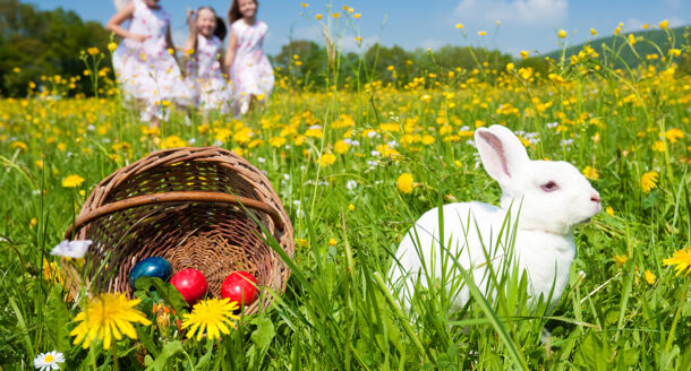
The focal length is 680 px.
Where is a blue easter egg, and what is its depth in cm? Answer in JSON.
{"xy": [150, 269], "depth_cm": 94.2}
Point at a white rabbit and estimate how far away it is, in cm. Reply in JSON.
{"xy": [484, 222], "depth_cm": 75.2}
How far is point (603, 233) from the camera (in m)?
0.978
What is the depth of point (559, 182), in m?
0.723
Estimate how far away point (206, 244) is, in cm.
107.1
